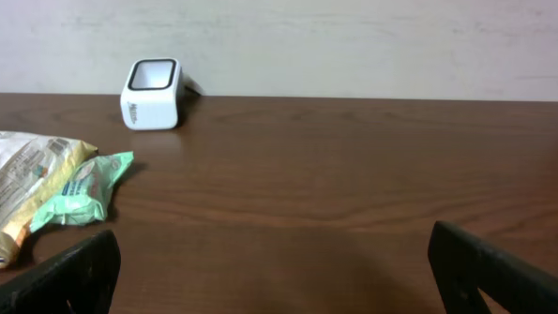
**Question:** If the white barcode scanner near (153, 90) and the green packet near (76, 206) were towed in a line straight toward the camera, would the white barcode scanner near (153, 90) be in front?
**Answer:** No

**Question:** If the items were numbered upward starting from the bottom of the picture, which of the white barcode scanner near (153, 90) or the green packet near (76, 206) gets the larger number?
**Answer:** The white barcode scanner

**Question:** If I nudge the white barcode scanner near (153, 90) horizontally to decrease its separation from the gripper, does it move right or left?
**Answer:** Right

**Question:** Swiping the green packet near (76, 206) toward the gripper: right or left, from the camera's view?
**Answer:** Right

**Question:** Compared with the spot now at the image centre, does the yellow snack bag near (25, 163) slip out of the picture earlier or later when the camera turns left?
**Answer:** Later

